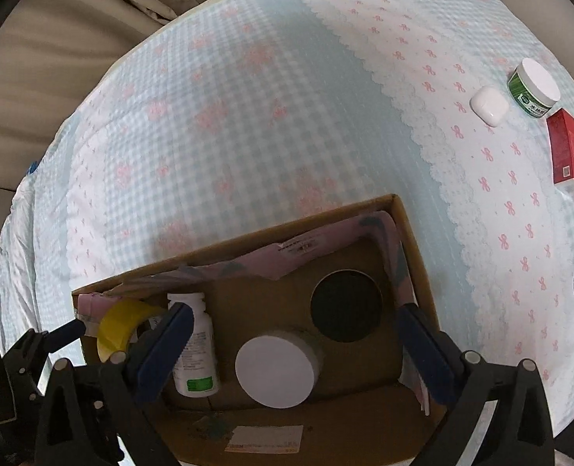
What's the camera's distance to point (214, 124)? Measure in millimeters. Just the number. 248
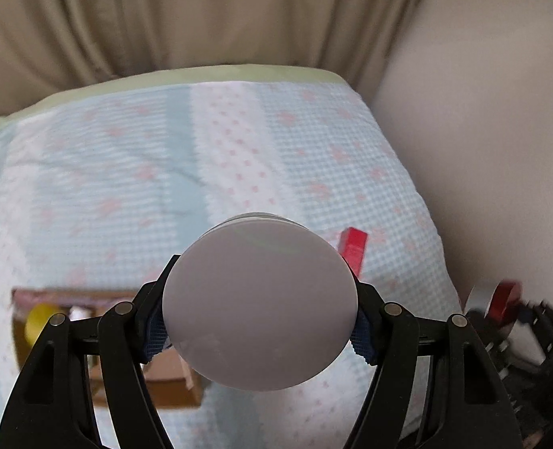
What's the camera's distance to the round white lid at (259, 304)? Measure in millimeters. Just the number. 71
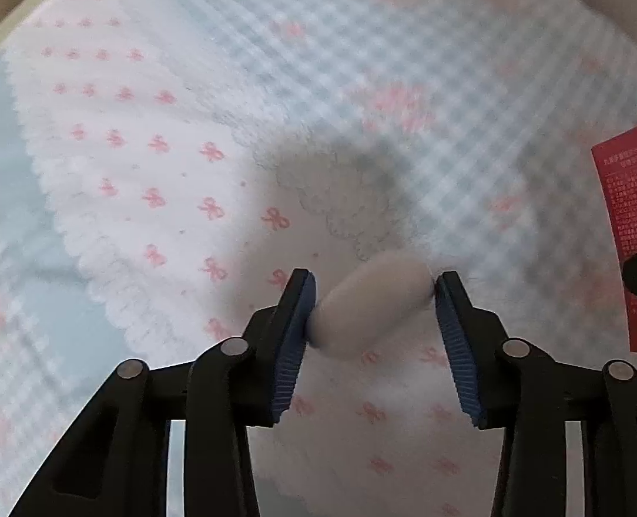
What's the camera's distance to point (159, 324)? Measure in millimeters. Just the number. 191
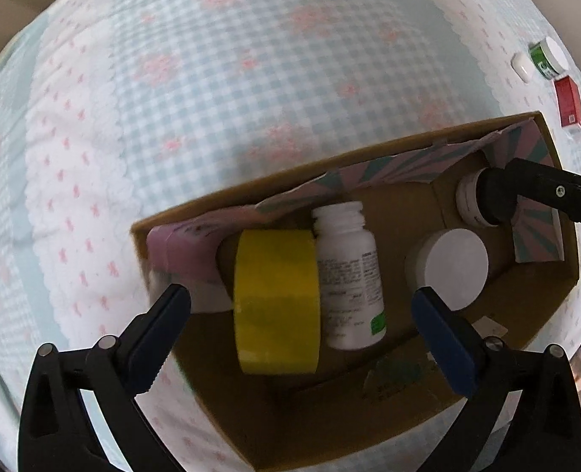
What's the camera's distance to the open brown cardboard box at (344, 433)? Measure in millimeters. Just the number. 132
